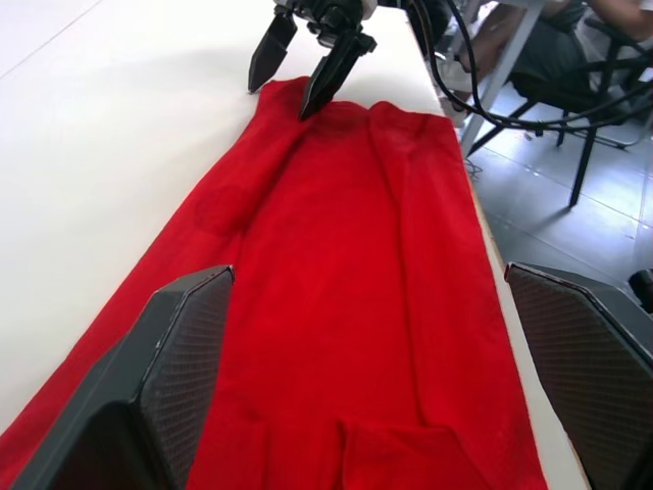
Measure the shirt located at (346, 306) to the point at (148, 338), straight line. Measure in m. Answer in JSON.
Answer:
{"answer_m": 0.165}
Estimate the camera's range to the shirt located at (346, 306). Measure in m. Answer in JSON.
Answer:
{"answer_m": 0.222}
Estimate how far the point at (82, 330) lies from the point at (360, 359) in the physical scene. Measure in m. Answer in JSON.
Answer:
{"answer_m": 0.136}
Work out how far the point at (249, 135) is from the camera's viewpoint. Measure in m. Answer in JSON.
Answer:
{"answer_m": 0.310}
